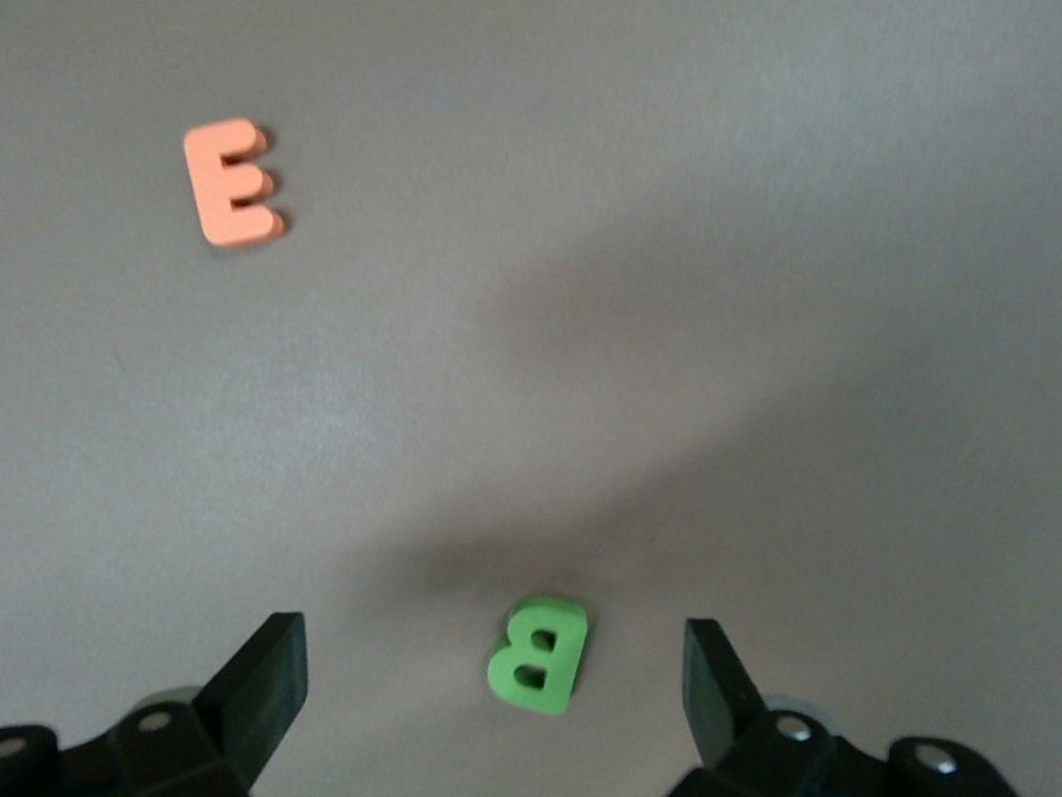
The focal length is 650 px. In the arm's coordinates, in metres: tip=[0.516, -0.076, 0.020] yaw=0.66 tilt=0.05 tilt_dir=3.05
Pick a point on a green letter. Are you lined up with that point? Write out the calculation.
Green letter: pixel (533, 668)
Where the gripper would land: (504, 611)
Error right in the picture ≈ 0.008 m
Error up in the picture ≈ -0.018 m
Picture right, in the arm's axes = (cos(yaw), sin(yaw)) = (cos(0.66), sin(0.66)) = (0.790, 0.613)
Picture up, in the arm's axes = (-sin(yaw), cos(yaw)) = (-0.613, 0.790)
Move = error right * picture right + error up * picture up = 0.008 * (0.790, 0.613) + (-0.018) * (-0.613, 0.790) = (0.017, -0.009) m
Target = tip + move = (0.516, -0.076) + (0.017, -0.009) = (0.533, -0.085) m
Length of the move = sqrt(0.017^2 + (-0.009)^2) = 0.019 m
Lined up (within 0.02 m)? 0.019 < 0.02, so yes
